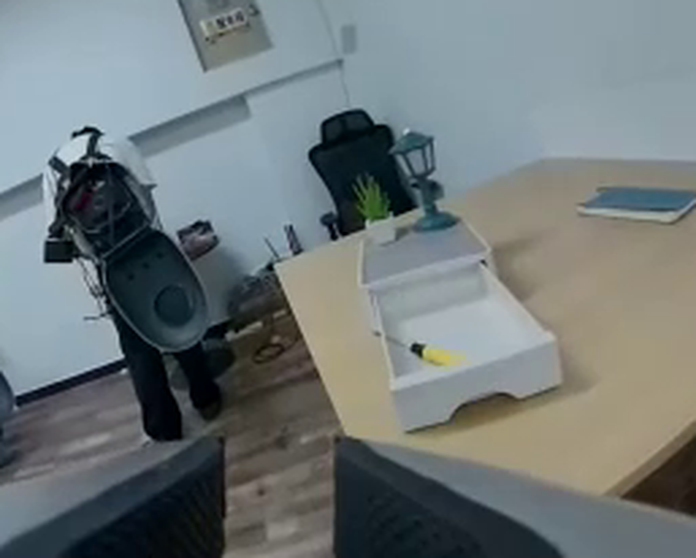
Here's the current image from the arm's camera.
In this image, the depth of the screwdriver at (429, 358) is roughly 1.7 ft.
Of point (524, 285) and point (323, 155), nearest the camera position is point (524, 285).
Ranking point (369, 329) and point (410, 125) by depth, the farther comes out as point (410, 125).
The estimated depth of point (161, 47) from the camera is 6.9 ft.
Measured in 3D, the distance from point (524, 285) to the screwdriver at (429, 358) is 0.8 ft.
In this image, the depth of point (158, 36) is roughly 6.8 ft.
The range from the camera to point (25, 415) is 7.5 ft.
